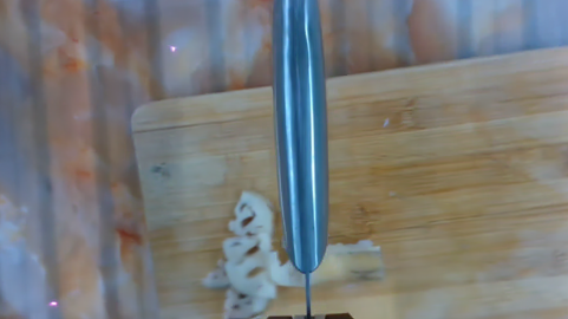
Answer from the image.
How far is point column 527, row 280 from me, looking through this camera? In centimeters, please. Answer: about 32.5 centimeters
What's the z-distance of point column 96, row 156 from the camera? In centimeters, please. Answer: about 36.6 centimeters
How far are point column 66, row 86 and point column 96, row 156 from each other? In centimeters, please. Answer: about 5.0 centimeters
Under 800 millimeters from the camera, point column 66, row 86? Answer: yes
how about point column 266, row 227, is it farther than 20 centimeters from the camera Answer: yes
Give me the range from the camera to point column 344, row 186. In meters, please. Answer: about 0.334 meters
